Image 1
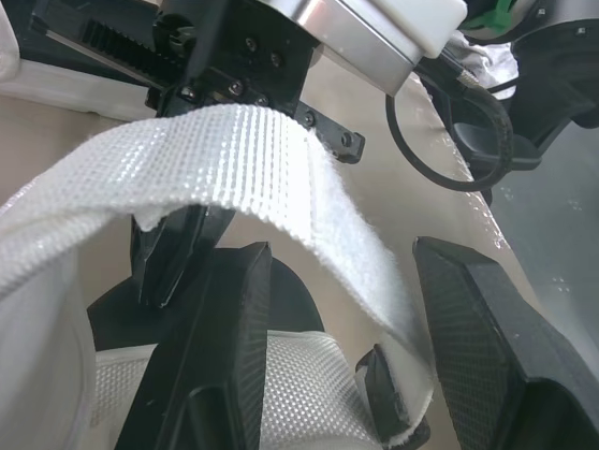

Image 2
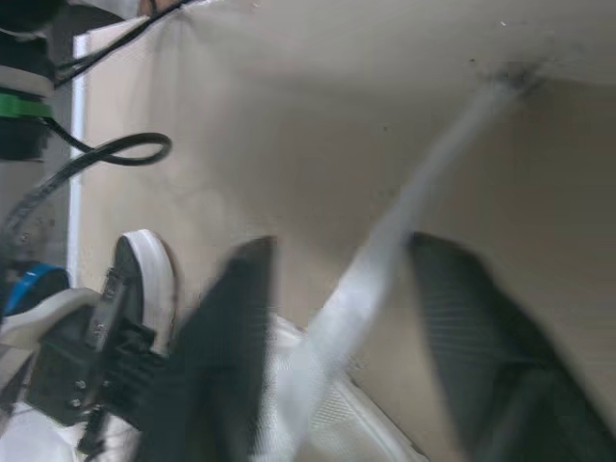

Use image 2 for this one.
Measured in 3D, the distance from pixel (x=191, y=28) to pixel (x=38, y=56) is 0.109 meters.
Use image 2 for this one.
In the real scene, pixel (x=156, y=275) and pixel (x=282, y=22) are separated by 0.224 meters, point to point.
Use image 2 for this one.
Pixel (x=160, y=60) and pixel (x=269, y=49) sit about 0.163 meters from each other.
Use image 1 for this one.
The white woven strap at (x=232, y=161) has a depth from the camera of 0.065 meters.
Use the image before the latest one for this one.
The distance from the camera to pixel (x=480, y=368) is 0.064 meters.
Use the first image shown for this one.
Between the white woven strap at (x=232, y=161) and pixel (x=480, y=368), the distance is 0.050 meters.
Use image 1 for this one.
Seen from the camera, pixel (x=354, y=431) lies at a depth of 0.102 meters.
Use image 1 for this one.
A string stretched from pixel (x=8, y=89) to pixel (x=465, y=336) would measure 0.220 meters.
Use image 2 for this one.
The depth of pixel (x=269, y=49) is 0.221 meters.
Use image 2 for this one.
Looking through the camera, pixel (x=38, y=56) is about 0.233 meters away.
